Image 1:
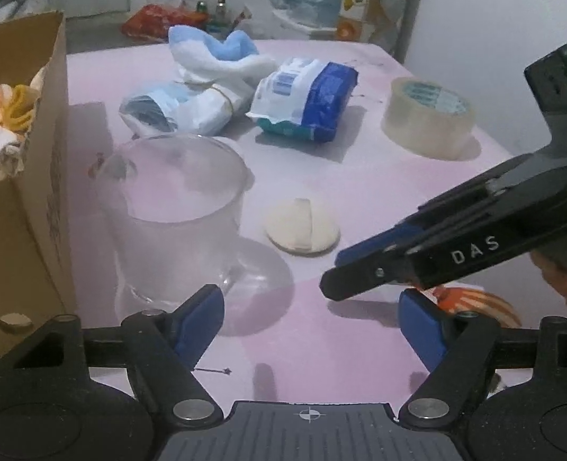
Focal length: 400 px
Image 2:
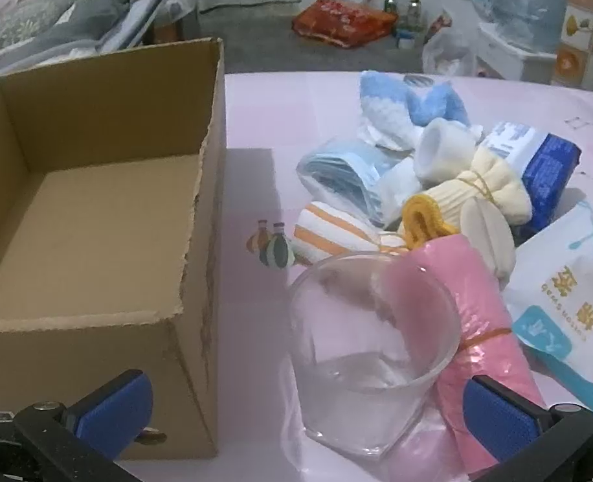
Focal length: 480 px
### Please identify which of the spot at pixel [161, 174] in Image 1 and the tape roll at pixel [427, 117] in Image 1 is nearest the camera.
spot at pixel [161, 174] in Image 1

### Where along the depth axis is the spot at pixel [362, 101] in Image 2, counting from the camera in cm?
37.4

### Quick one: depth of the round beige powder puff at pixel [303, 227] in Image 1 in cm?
28.3

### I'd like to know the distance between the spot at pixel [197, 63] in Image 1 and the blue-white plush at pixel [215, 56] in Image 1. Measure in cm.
2.0

